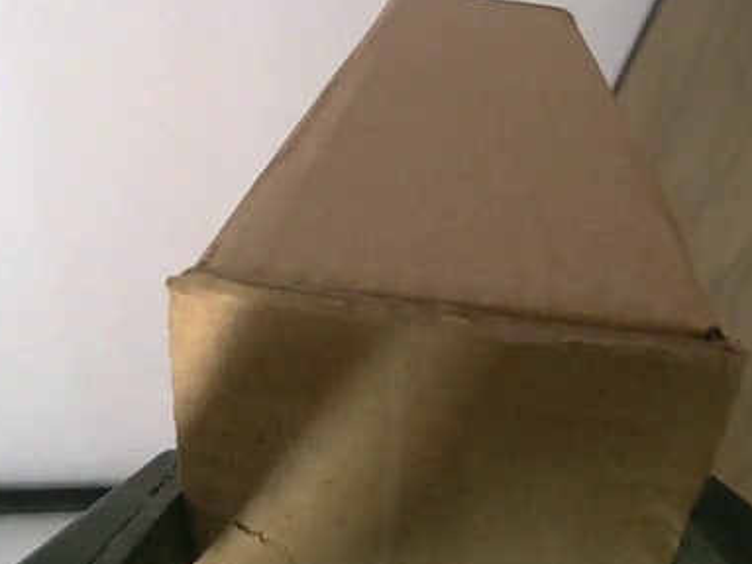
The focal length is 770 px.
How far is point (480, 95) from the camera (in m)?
0.108
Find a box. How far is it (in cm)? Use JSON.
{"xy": [456, 368], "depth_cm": 6.1}
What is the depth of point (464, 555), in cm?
6.8
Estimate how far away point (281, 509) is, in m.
0.069
